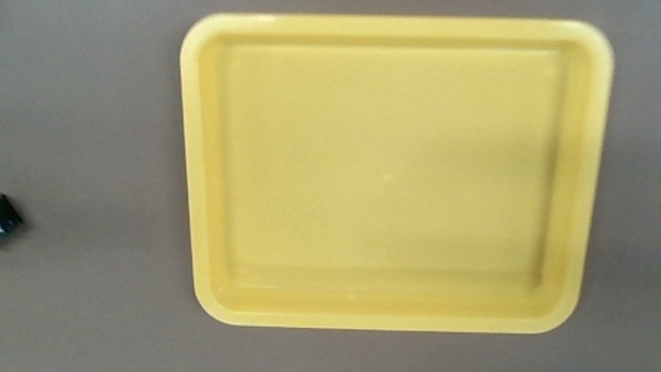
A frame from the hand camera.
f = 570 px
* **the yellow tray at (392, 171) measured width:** 33.4 centimeters
